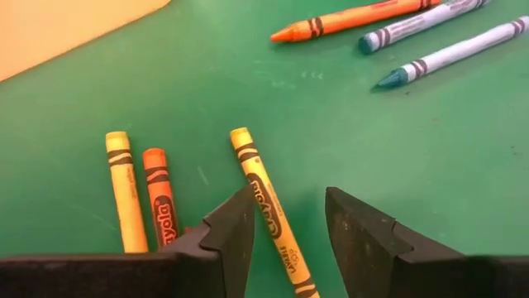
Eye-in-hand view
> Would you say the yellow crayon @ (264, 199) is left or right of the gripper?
left
